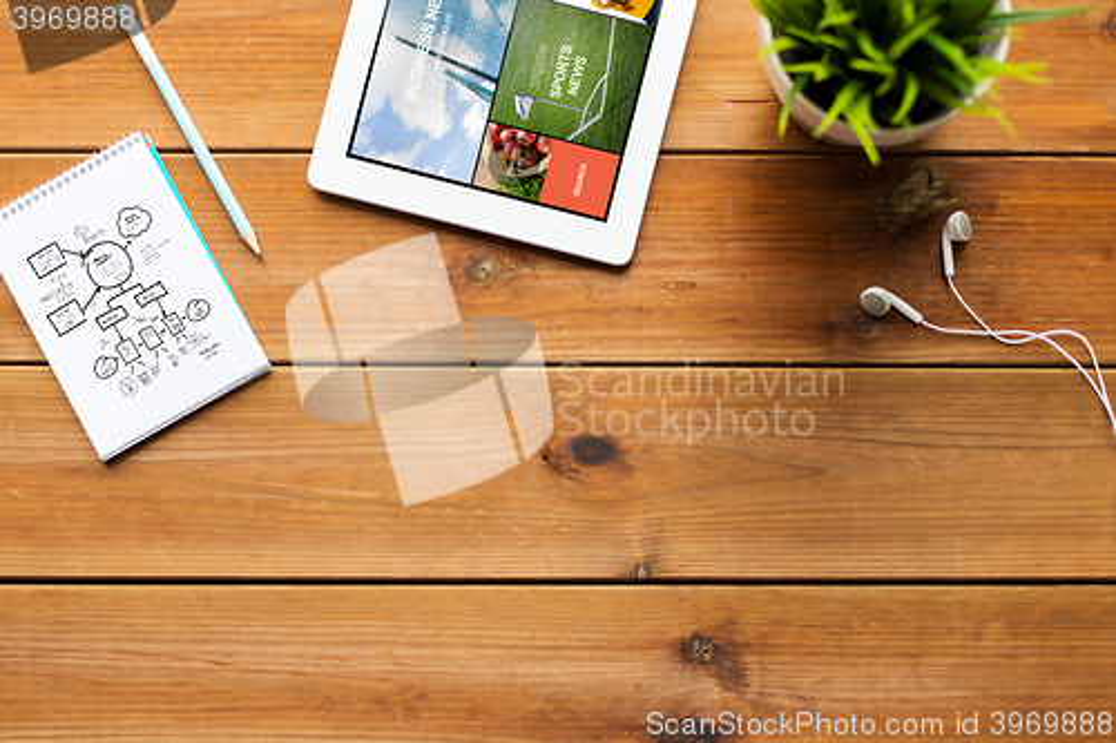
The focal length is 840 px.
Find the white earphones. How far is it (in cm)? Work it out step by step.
Location: (951, 237)
Edge pixels: (947, 277), (963, 213)
Size in pixels = sqrt((963 - 947)^2 + (277 - 213)^2) = 66 px
Actual size ≈ 3.7 cm
Depth = focal length * actual size / size in pixels = 840 * 3.7 / 66 = 47.1 cm
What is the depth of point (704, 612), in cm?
47.6
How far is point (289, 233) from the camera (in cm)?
48.5
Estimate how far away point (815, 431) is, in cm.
47.9
